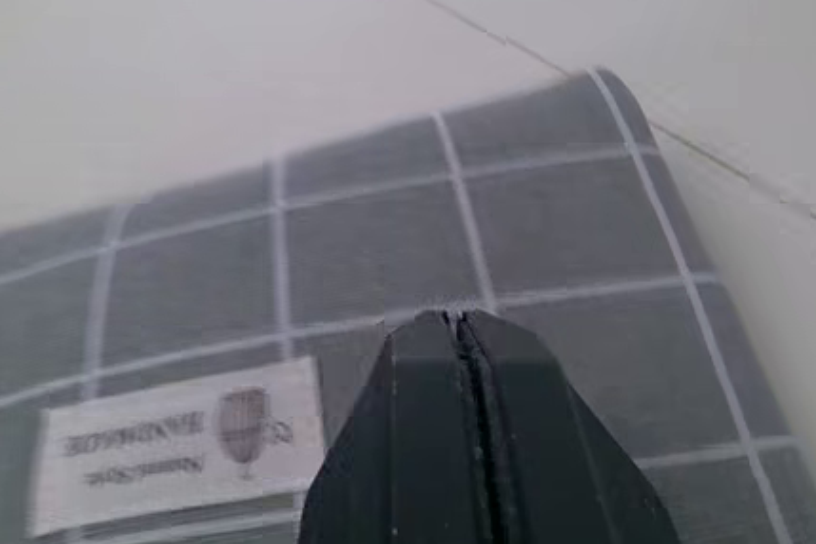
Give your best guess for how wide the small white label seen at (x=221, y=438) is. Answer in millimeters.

About 22 millimeters

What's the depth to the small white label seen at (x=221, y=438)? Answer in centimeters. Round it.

About 13 centimeters

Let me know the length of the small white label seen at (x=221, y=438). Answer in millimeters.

About 51 millimeters

